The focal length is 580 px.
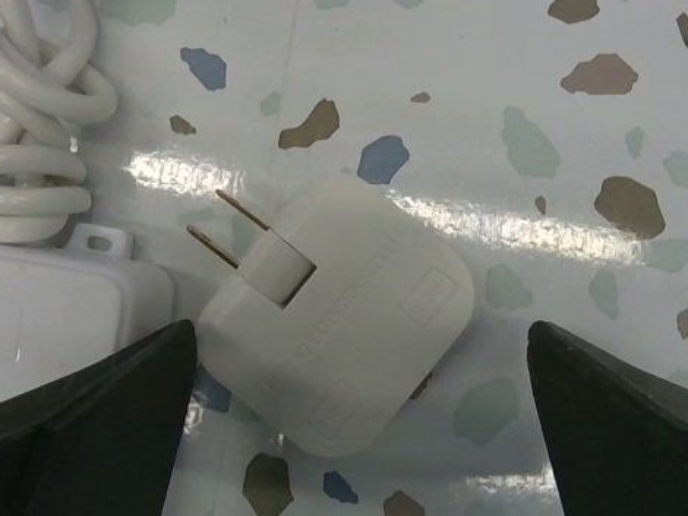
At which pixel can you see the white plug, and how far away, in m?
(340, 325), 0.148 m

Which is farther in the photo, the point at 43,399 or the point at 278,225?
the point at 278,225

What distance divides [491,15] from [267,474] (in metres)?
0.145

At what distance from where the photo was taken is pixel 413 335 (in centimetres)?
14.8

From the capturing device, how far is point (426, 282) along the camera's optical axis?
0.148 meters

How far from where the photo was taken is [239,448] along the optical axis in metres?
0.165

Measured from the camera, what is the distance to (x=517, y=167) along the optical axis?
0.161 m

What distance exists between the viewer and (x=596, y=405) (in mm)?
103

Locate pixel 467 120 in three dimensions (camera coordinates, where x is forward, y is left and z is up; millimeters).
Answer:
(161, -35, 39)

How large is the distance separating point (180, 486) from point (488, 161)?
0.420 feet

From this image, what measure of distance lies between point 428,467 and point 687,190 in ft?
0.351

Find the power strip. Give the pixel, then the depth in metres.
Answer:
[18,317], 0.137 metres

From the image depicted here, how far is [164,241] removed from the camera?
167 millimetres

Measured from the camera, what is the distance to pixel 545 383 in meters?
0.135

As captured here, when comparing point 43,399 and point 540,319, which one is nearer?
point 43,399

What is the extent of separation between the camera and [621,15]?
0.520 ft

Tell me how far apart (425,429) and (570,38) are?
0.386 ft

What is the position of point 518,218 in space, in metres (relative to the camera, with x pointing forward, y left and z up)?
(0.160, -0.049, 0.011)

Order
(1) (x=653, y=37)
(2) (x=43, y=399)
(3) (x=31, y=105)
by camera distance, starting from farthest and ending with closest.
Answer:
(1) (x=653, y=37) → (3) (x=31, y=105) → (2) (x=43, y=399)
